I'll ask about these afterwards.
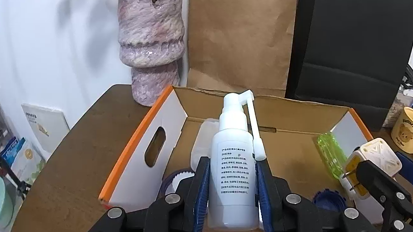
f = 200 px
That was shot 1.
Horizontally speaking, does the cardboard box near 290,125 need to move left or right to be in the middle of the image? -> left
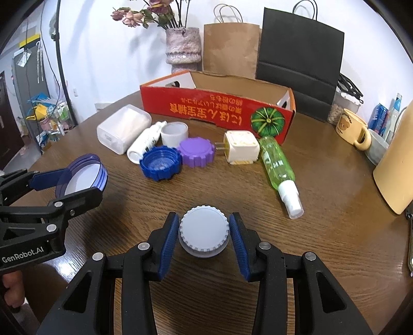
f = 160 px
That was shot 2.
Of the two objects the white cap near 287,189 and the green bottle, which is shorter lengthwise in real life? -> the white cap
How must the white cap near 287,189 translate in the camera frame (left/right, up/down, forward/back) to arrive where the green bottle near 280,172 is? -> left by 2 mm, up by 18 mm, forward by 14 mm
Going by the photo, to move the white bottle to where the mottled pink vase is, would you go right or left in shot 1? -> left
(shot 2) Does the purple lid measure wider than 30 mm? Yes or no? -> yes
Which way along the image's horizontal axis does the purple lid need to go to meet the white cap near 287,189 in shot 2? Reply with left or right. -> right
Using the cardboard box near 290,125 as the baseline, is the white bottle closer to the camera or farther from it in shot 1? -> closer
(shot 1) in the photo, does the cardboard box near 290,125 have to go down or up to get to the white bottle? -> down
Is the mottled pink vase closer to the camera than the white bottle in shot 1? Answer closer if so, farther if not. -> farther
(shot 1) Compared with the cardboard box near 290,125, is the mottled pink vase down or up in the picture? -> up
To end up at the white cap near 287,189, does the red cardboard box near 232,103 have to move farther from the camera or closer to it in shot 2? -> closer
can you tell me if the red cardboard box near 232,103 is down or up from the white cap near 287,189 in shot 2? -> up
